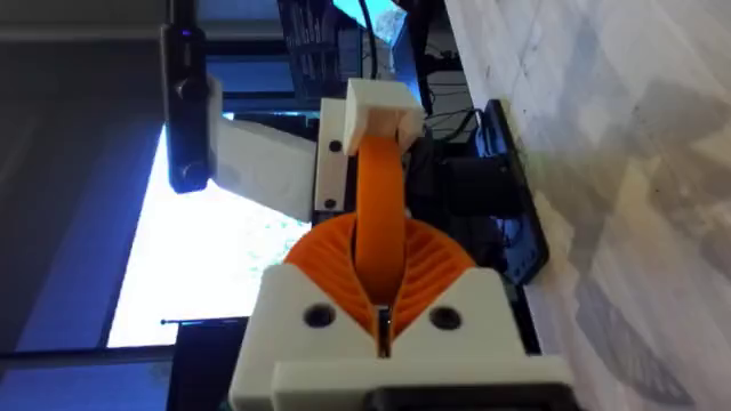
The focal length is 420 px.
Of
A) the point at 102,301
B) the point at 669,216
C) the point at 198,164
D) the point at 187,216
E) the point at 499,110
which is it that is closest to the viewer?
the point at 669,216

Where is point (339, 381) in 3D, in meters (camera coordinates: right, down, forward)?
(-0.006, 0.039, 0.089)

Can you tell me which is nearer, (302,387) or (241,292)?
(302,387)

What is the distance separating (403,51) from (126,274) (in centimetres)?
187.5

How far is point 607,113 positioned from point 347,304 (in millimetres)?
246

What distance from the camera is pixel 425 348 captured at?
0.105m

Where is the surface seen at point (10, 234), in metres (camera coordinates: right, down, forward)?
(-1.918, 0.187, 2.224)

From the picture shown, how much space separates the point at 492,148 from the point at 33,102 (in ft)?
10.781

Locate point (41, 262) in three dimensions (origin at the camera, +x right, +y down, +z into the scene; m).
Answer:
(-1.711, 0.326, 2.170)

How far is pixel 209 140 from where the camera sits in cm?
31.2

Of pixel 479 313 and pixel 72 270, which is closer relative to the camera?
pixel 479 313

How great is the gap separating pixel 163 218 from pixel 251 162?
2.318m

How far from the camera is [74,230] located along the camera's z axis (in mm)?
2272

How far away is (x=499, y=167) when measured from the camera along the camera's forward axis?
0.428 meters

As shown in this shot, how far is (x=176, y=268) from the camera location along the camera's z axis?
2220 millimetres

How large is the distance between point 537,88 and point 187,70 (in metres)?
0.294

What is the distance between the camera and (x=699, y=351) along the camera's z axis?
212mm

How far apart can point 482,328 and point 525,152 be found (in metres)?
0.337

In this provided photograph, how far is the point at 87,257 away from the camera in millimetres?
2204

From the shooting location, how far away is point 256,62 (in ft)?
10.960

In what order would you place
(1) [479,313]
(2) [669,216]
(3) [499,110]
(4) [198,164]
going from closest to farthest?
(1) [479,313] → (2) [669,216] → (4) [198,164] → (3) [499,110]

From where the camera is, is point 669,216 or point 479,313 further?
point 669,216

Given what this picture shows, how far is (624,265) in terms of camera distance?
0.268m
